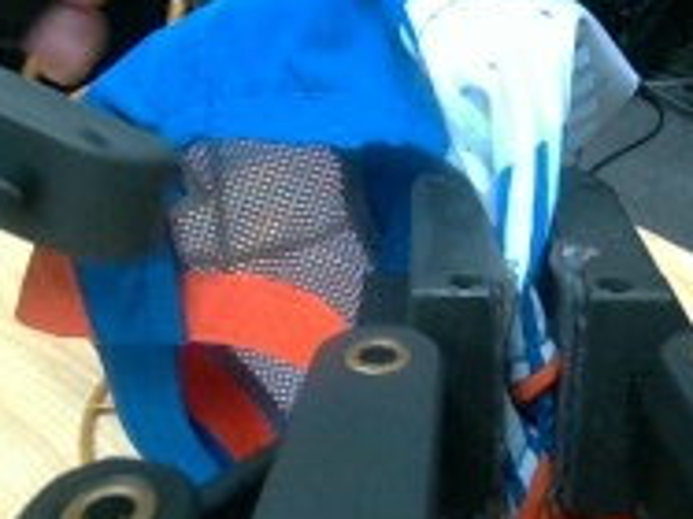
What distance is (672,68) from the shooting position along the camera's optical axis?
2.12 metres

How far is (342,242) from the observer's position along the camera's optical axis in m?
0.13

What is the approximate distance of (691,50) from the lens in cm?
209.7

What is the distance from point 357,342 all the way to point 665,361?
0.092ft

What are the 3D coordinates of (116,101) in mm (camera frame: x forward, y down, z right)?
(132, -26, -37)

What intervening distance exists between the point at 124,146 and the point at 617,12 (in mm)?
1951

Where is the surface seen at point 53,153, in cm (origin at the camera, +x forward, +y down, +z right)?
(11.5, -1.5, -4.0)

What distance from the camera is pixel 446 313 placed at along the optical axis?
78 mm

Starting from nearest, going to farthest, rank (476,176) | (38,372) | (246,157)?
(476,176), (246,157), (38,372)

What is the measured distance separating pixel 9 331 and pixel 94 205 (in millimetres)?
420

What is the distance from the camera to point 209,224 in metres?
0.13

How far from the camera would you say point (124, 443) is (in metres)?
0.43

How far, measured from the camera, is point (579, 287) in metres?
0.08

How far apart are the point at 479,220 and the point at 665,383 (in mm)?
30

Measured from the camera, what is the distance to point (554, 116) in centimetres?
9.5

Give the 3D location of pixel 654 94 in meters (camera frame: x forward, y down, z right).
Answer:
(2.023, -0.432, 0.809)

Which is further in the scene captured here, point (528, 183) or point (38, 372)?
point (38, 372)

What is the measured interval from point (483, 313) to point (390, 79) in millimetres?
52

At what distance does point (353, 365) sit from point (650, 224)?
165.1cm

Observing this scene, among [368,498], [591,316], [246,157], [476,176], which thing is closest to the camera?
[368,498]

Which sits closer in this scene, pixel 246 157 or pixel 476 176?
pixel 476 176

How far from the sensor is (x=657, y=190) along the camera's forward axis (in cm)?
168.9

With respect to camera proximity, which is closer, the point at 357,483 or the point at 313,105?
the point at 357,483
